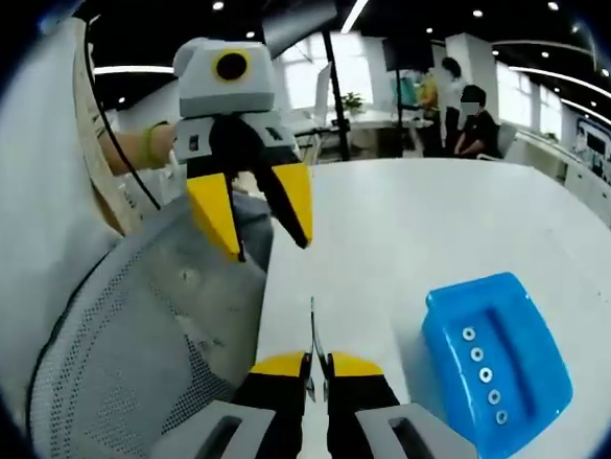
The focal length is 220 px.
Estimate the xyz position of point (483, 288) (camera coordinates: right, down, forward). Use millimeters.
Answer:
(183, 57, 168)

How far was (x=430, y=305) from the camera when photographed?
6.34 inches

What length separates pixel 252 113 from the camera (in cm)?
15.7

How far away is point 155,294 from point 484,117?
7.281 ft

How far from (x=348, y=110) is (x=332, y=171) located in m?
2.596

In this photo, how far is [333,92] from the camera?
793 mm

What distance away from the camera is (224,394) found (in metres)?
0.180

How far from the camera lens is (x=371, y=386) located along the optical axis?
2.48 inches

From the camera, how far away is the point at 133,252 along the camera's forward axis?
17.0 centimetres

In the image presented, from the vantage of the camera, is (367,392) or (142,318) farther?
(142,318)

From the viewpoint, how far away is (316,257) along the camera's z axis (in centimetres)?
31.9

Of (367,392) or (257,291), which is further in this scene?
(257,291)

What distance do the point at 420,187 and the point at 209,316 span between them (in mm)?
498

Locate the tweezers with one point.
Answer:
(314, 339)

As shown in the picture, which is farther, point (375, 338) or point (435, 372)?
point (375, 338)

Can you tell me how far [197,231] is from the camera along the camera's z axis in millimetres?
247

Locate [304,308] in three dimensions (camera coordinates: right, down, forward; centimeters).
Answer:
(-0.2, 9.2, 24.5)

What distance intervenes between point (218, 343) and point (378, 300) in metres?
0.193
